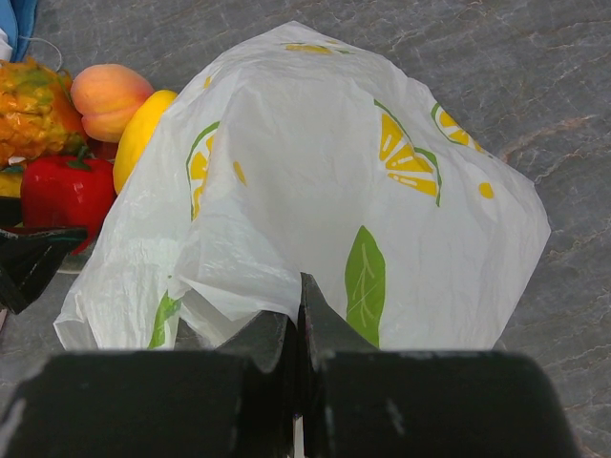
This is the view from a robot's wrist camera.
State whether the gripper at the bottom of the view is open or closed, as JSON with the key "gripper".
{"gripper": "closed"}

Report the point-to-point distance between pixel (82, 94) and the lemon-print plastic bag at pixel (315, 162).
Around 10.5 in.

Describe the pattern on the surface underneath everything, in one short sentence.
It has a marble-like pattern of thin, irregular veins.

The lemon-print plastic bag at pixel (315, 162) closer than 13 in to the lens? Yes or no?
yes

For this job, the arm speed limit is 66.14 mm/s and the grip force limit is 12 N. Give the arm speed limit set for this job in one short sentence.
The arm speed limit is 66.14 mm/s.

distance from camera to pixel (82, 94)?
About 13.1 in from the camera.

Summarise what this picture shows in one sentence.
A black gripper pinches a white plastic bag printed with lemon slices and green leaves above a grey stone-look surface, with colourful fruit and vegetables at the left.

